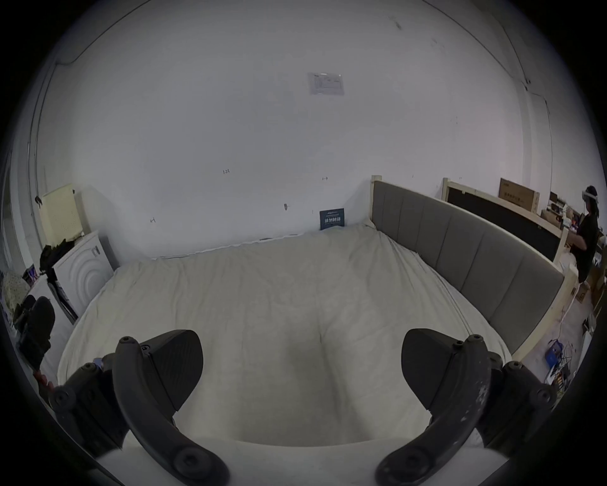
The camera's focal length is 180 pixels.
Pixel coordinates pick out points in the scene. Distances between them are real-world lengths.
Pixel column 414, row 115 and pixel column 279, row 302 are 156 cm apart.
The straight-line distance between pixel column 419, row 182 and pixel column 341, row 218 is 76 cm.
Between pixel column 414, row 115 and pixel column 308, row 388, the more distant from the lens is pixel column 414, row 115.
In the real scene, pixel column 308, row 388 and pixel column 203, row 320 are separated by 43 cm, point to point.
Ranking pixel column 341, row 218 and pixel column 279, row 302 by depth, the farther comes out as pixel column 341, row 218.
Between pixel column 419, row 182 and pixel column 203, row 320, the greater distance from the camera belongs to pixel column 419, row 182.
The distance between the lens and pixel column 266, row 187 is 107 cm.
